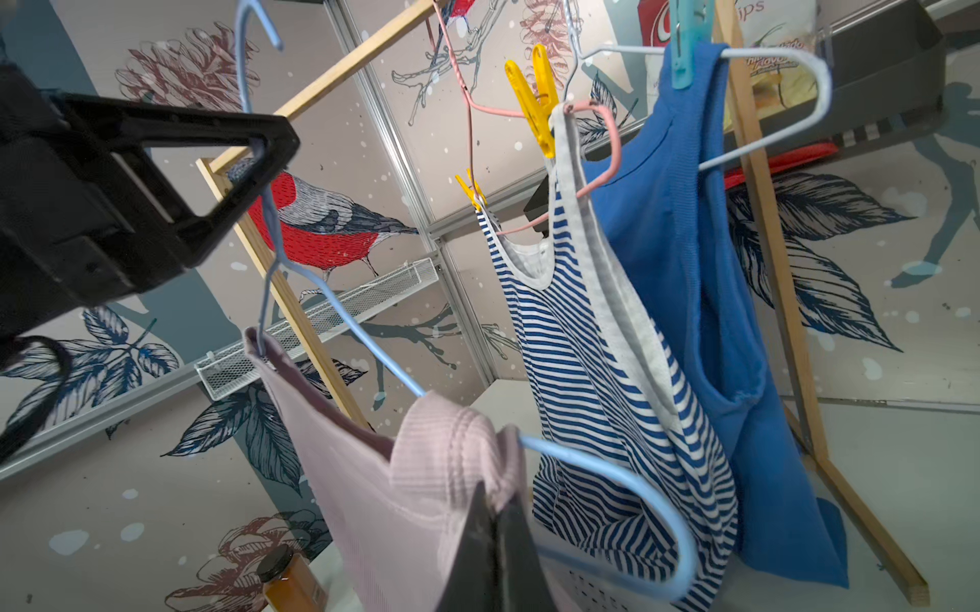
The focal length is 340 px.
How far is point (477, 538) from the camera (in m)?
0.074
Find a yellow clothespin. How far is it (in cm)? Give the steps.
Pixel: (536, 107)
Edge pixels: (521, 109), (557, 97)
Size in the image = √((557 - 521)² + (109 - 97)²) = 38 px
True size ≈ 2.2 cm
Distance from the camera = focal length × true size / size in the image = 340 × 2.2 / 38 = 19.7 cm
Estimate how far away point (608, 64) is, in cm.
52.9
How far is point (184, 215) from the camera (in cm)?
14.6
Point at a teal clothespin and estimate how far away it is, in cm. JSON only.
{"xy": [692, 24], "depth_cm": 18.7}
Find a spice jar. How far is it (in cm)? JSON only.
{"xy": [291, 587], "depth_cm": 46.6}
